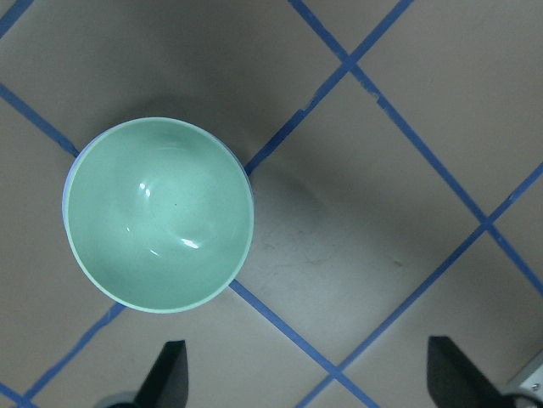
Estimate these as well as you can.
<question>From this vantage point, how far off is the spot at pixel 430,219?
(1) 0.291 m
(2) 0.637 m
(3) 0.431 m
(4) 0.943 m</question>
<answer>(3)</answer>
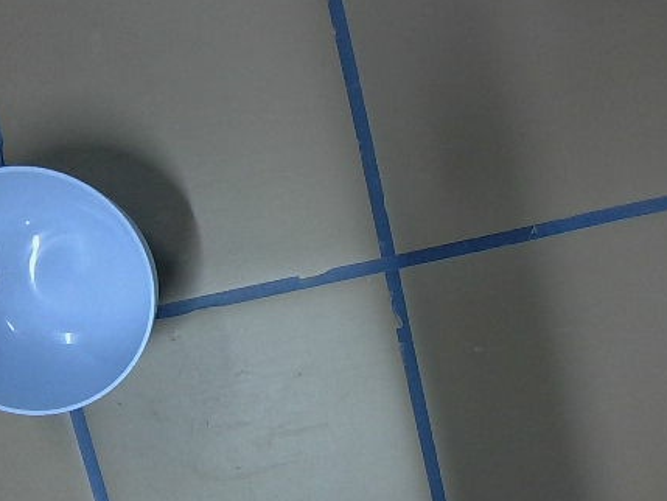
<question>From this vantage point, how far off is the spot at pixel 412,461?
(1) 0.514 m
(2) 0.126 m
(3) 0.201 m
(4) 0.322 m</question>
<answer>(1)</answer>
